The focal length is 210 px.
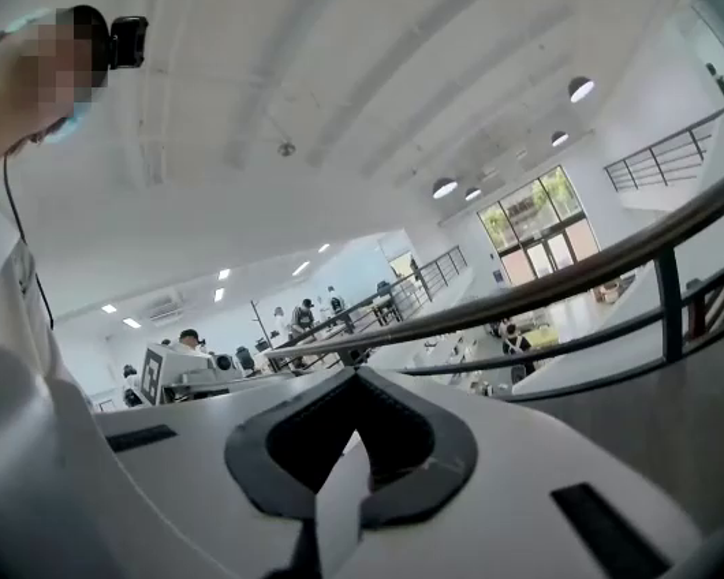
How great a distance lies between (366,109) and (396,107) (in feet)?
2.264

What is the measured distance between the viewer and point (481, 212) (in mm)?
6970

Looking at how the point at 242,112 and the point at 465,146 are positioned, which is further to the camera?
the point at 465,146

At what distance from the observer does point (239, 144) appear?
2.308 meters

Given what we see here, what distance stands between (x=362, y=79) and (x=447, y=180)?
8.729 ft

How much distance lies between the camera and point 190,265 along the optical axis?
6.629 ft

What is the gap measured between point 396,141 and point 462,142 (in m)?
2.306

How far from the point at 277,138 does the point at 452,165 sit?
543.2cm

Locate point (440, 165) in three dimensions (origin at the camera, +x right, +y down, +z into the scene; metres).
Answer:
(2.439, -3.732, 5.388)

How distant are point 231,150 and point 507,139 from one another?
7.643m

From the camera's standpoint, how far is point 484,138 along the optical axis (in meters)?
4.678

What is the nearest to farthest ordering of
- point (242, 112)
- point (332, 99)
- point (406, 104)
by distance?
point (242, 112) → point (332, 99) → point (406, 104)

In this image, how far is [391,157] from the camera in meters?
4.434

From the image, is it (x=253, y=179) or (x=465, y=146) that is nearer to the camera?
(x=253, y=179)

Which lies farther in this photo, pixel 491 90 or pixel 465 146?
pixel 465 146

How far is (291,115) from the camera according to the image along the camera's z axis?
2.375 meters

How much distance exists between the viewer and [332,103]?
2.506 m

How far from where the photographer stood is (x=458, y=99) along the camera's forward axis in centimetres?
314.5

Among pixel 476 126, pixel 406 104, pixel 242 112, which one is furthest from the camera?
pixel 476 126

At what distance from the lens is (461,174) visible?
19.838 feet

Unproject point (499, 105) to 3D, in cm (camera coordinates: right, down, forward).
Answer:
(364.1, -464.2, 348.2)

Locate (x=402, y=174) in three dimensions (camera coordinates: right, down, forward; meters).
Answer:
(1.167, -3.269, 5.243)

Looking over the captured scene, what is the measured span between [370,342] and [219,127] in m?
3.172
